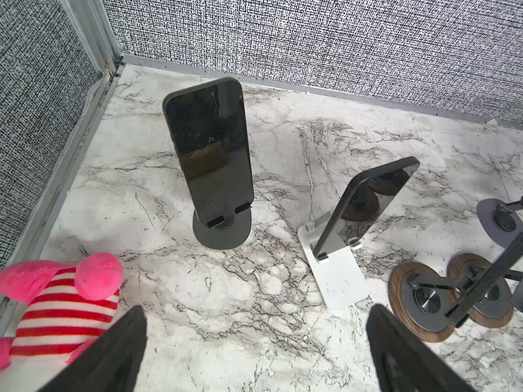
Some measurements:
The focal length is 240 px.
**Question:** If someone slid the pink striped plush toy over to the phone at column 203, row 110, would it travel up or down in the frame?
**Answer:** up

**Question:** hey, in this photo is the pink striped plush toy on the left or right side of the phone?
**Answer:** left

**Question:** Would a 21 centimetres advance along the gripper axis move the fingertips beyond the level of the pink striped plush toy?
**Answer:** Yes.

